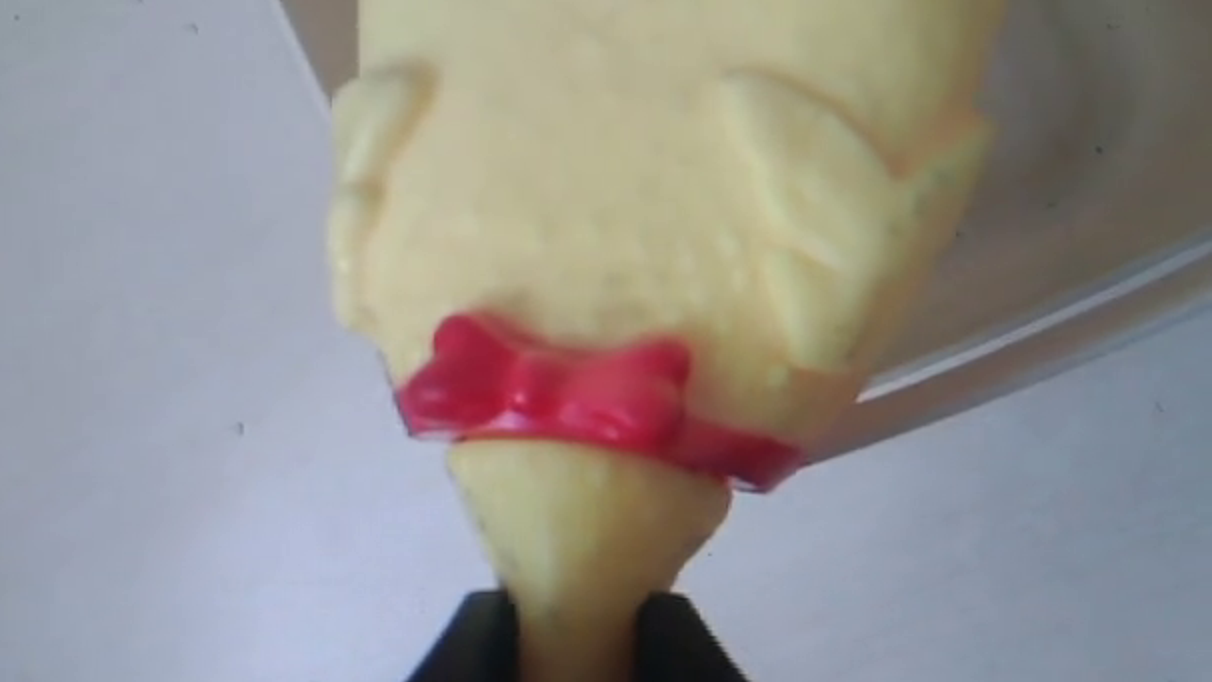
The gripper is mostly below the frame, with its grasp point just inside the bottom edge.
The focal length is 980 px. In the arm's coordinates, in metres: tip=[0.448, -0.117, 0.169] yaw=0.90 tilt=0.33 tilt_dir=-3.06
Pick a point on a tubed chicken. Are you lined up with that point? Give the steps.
Tubed chicken: pixel (649, 203)
Spot straight below the gripper: (582, 661)
Error right in the image ≈ 0.009 m
Error up in the image ≈ 0.054 m
Image right, in the arm's axes = (cos(yaw), sin(yaw)) = (cos(0.90), sin(0.90)) = (0.622, 0.783)
Image up, in the arm's axes = (-sin(yaw), cos(yaw)) = (-0.783, 0.622)
Move = error right * image right + error up * image up = 0.009 * (0.622, 0.783) + 0.054 * (-0.783, 0.622) = (-0.037, 0.041) m
Goal = tip + move = (0.448, -0.117) + (-0.037, 0.041) = (0.411, -0.076) m
Distance to move = sqrt((-0.037)^2 + 0.041^2) = 0.055 m
Lined up (within 0.02 m)? 0.055 >= 0.02, so no
